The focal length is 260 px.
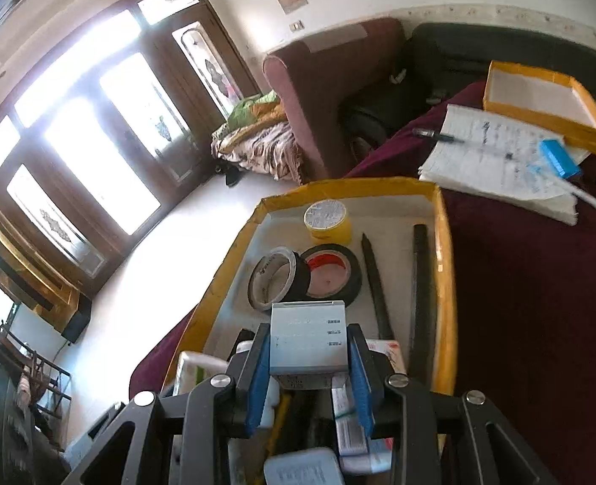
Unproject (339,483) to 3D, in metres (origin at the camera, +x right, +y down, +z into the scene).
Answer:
(0.019, 0.118, 0.086)

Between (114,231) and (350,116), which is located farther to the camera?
(114,231)

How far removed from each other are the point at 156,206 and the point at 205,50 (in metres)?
1.921

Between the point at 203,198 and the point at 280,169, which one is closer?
the point at 280,169

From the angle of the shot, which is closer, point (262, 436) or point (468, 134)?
point (262, 436)

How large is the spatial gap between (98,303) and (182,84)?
258.8cm

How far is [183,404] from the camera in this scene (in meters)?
0.068

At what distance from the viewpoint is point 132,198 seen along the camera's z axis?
2.428 meters

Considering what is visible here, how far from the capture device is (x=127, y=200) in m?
2.392

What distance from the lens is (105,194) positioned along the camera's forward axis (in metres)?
2.201

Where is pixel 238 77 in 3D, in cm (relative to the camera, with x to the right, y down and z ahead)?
(-73.4, -200.9, 264.6)

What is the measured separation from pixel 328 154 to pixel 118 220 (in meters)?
2.421

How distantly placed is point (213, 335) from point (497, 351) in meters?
0.230

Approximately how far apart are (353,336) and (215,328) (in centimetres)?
15.4

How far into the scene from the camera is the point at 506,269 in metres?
0.161

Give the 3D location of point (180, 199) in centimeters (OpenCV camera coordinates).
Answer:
(-136.0, -51.1, 277.0)

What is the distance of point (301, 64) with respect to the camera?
97.3 cm

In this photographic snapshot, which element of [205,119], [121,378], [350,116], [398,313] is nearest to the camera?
[398,313]

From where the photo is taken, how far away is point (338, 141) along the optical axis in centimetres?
129.7

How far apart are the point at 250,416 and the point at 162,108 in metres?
3.061

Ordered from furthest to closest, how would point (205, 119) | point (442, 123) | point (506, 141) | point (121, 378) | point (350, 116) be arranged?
point (205, 119) → point (121, 378) → point (350, 116) → point (442, 123) → point (506, 141)

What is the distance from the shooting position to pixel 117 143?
2.091 m

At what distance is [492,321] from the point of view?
143 mm
